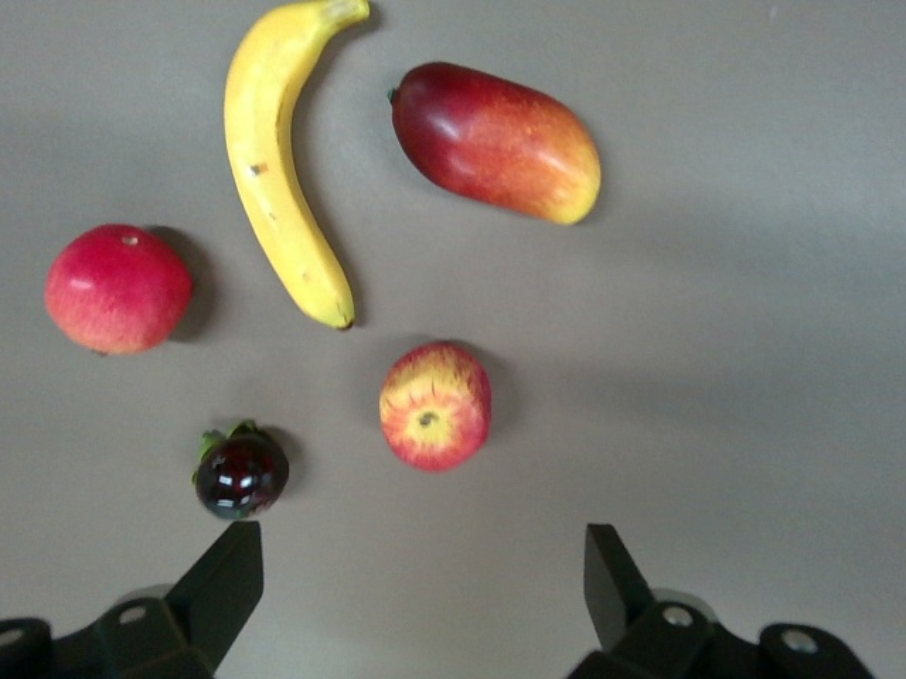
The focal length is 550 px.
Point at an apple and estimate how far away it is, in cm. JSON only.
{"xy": [435, 408], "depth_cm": 31.3}
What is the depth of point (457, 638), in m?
0.44
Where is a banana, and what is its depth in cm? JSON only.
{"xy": [269, 135], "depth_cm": 30.9}
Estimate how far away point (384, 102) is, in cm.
32.8
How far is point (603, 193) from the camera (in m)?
0.33
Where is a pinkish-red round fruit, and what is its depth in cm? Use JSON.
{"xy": [119, 287], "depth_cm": 31.1}
